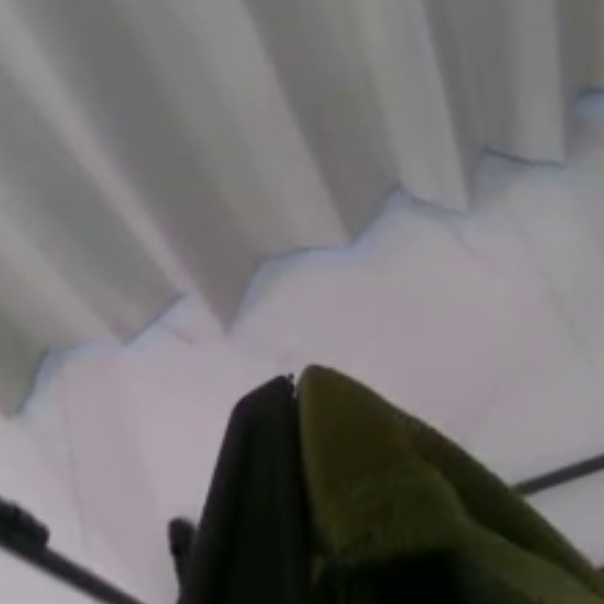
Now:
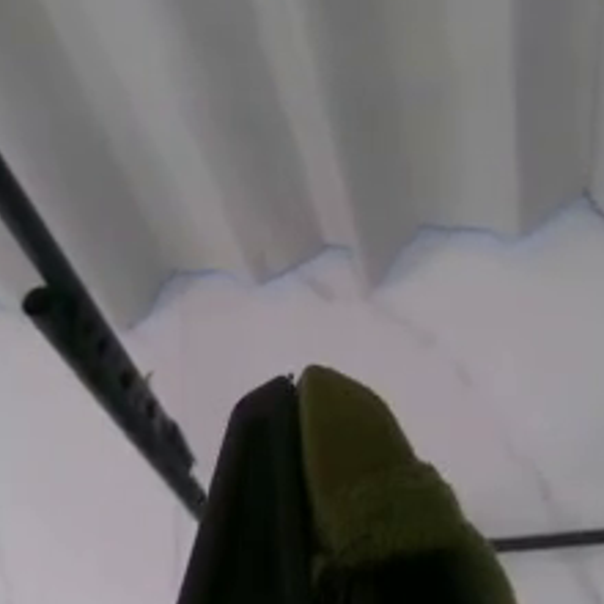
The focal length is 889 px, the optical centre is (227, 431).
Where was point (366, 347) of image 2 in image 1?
[232, 380]
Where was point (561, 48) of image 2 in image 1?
[323, 73]
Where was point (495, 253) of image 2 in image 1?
[331, 265]
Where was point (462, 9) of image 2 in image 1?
[221, 61]
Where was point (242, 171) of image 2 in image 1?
[72, 247]
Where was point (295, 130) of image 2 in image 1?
[109, 199]
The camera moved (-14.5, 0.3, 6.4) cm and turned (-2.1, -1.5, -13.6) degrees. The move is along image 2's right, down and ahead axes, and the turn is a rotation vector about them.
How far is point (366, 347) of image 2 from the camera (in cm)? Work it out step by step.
In image 1: (232, 380)
Lens distortion: small
Corrected for the turn = (232, 380) rotated by (2.1, 1.5, 13.6) degrees = (271, 353)
Shift in x = 271 - 366 = -95 px
Pixels from centre = 271 - 227 = 44 px
Depth = (focal length * move right - pixels from centre * move ahead) / shift = (889 * (-14.5) - 44 * 6.4) / (-95) = (-12890.5 - 281.6) / (-95) = -13172.1 / (-95) = 138.7 cm
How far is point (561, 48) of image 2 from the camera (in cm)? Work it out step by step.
In image 1: (323, 73)
Lens distortion: small
Corrected for the turn = (323, 73) rotated by (2.1, 1.5, 13.6) degrees = (435, 69)
Shift in x = 435 - 561 = -126 px
Pixels from centre = 435 - 227 = 208 px
Depth = (focal length * move right - pixels from centre * move ahead) / shift = (889 * (-14.5) - 208 * 6.4) / (-126) = (-12890.5 - 1331.2) / (-126) = -14221.7 / (-126) = 112.9 cm
